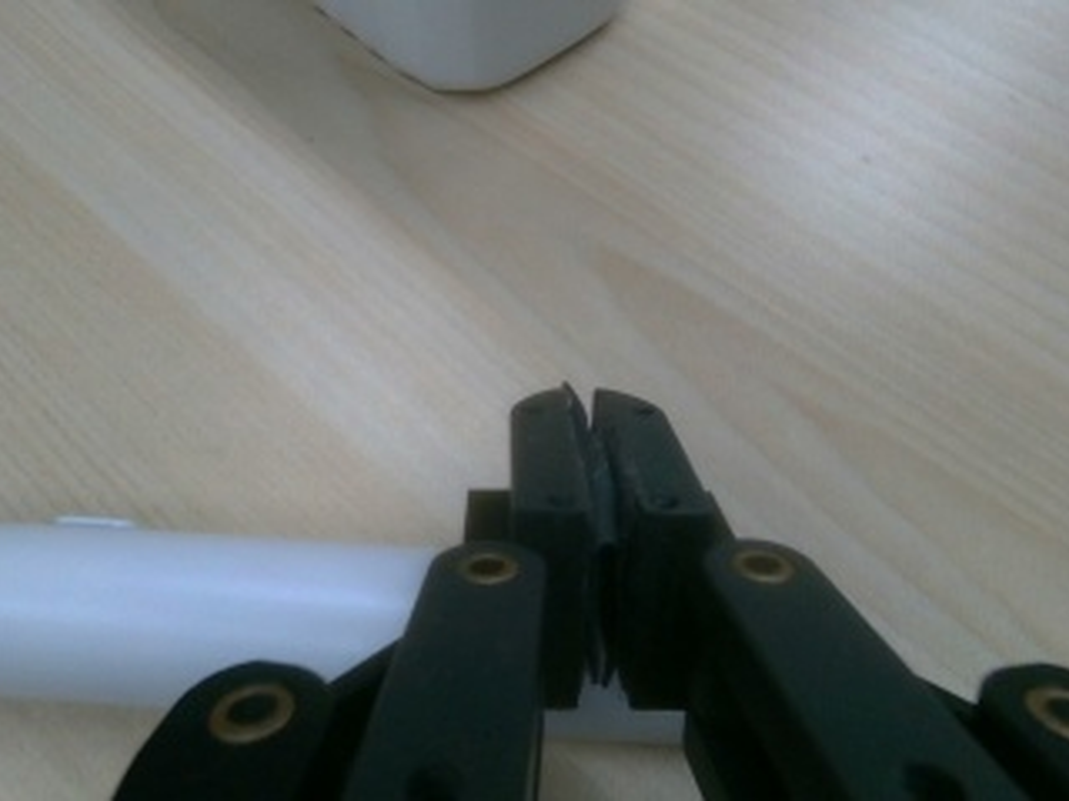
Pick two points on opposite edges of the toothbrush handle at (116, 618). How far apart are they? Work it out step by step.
Real size ≈ 2.1 cm
Endpoints: (112, 701), (122, 528)
Size in pixels = √((122 − 112)² + (701 − 528)²) = 173 px
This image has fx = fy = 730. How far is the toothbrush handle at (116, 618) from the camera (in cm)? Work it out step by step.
Distance from the camera = focal length × real size ÷ size in pixels = 730 × 2.1 ÷ 173 = 8.9 cm
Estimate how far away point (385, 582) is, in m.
0.089
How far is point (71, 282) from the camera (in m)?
0.150
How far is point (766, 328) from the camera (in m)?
0.151
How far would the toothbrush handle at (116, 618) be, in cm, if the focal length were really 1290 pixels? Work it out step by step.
Distance from the camera = focal length × real size ÷ size in pixels = 1290 × 2.1 ÷ 173 = 15.7 cm
